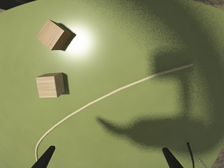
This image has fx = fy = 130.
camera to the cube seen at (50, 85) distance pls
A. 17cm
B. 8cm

A

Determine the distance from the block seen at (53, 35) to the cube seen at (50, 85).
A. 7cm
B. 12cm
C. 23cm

A

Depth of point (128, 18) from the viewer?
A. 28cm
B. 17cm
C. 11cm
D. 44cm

B

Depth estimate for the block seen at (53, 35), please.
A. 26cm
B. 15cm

B

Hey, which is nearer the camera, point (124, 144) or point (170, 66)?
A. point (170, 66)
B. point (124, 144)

A

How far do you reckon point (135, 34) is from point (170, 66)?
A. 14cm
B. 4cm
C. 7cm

C

